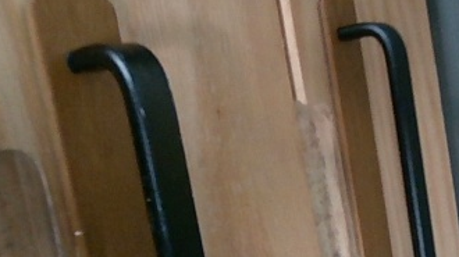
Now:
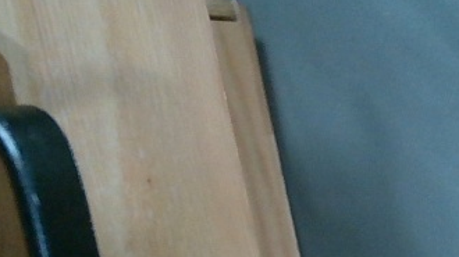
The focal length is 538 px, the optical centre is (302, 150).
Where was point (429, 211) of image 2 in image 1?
out of view
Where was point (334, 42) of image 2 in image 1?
out of view
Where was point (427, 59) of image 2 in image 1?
out of view
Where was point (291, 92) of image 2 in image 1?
out of view
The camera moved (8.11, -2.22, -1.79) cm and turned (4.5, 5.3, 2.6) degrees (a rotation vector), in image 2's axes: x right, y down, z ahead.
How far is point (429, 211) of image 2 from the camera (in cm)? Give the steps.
Match in image 1: out of view, so can't triangulate
Depth ≈ 35.6 cm
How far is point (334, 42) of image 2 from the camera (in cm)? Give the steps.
Match in image 1: out of view, so can't triangulate
Depth ≈ 37.1 cm
